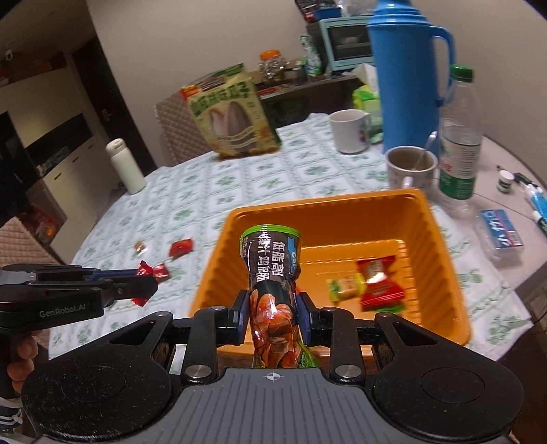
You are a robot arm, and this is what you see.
In this image, the depth of the spot at pixel column 297, row 387 is roughly 0.052 m.
The camera depth at the spot at pixel column 91, row 126 is 2.404 m.
The distance from the camera to the spot at pixel column 96, row 264 is 0.505 m.
Behind the spot at pixel column 173, row 74, at a greater camera distance, sits the spot at pixel column 85, row 181, by 1.055 m.
The spot at pixel column 150, row 176 is at a depth of 0.824 m.
Taking depth into account, the spot at pixel column 85, row 181 and the spot at pixel column 293, row 214 are 2.882 m apart.
From where the picture was taken, the spot at pixel column 293, row 214 is about 0.348 m away.
